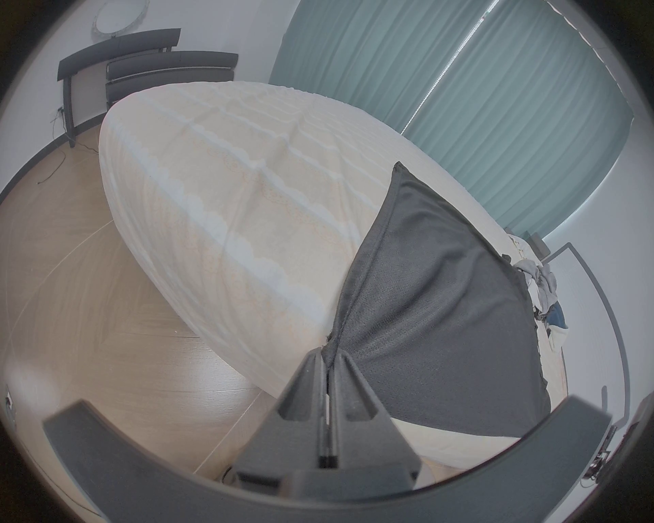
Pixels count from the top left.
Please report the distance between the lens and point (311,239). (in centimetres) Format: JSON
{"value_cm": 13.4}

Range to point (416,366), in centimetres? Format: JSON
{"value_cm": 11.4}

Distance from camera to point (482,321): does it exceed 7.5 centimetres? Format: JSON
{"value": true}

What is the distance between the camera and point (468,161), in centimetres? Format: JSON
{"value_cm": 111.3}

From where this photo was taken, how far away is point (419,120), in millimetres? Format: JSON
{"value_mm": 1136}

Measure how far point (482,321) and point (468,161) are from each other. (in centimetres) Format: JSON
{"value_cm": 166.3}

